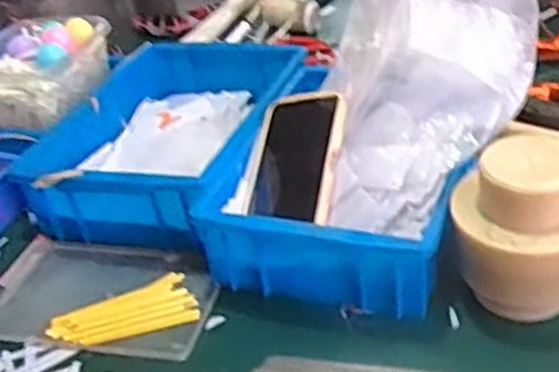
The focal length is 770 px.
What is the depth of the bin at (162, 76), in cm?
77.9
